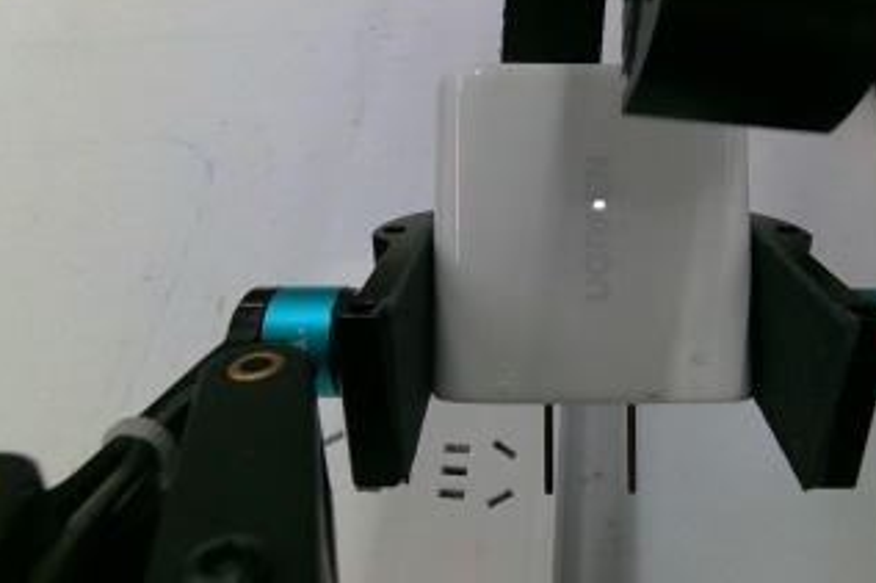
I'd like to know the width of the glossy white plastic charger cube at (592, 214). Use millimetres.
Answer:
approx. 41 millimetres
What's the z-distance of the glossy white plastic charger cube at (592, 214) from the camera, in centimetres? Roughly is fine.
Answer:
approx. 8 centimetres
